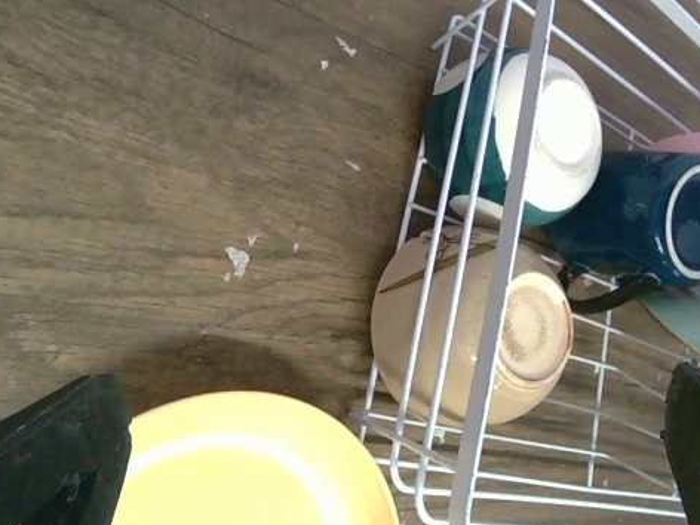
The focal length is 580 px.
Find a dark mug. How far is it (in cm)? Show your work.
Position in the image: (651, 226)
Edges: (622, 151), (660, 285)
Size in the image = √((660 − 622)² + (285 − 151)²) = 139 px
Physical size ≈ 8.8 cm
Distance = focal length × physical size ÷ size in the image = 580 × 8.8 ÷ 139 = 36.7 cm
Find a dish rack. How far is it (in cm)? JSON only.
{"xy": [602, 487], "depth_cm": 43.3}
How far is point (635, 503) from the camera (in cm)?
45.6
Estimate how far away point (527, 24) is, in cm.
44.3
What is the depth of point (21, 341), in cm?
23.4
